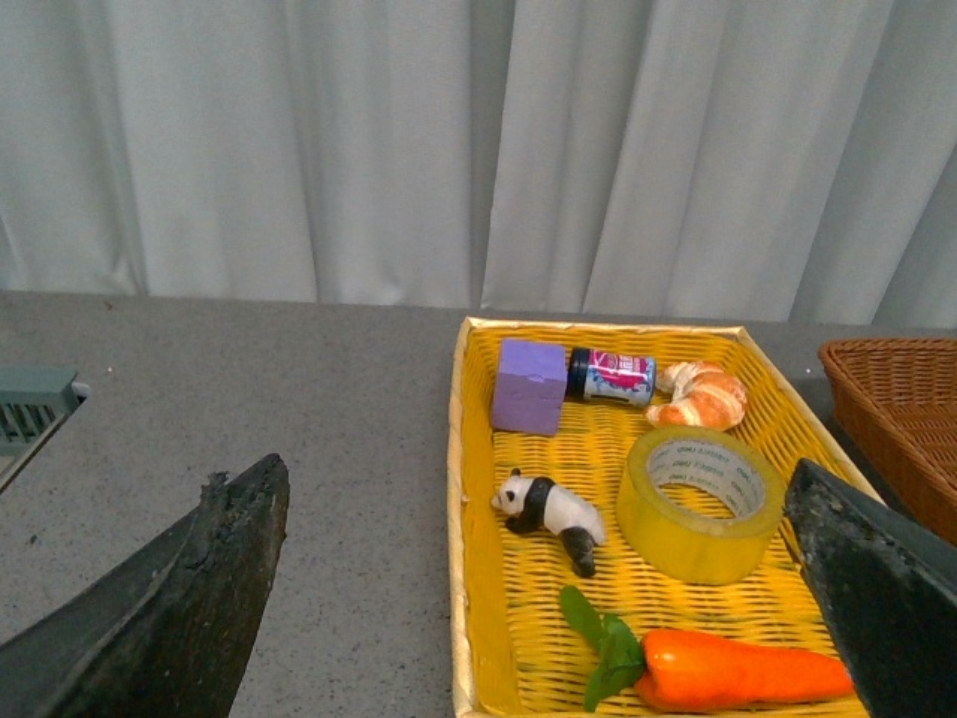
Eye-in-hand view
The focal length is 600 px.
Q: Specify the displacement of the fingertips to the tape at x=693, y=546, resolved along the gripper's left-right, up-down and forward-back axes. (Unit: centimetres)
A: 13.2 centimetres to the right / 23.2 centimetres down / 20.2 centimetres forward
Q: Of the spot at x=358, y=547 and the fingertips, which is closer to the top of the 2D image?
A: the fingertips
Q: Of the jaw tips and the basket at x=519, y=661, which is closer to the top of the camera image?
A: the jaw tips
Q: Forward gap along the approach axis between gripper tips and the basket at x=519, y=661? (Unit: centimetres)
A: 13.8 centimetres
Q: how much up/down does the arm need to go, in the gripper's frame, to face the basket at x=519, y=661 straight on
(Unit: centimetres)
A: 25.8 centimetres down
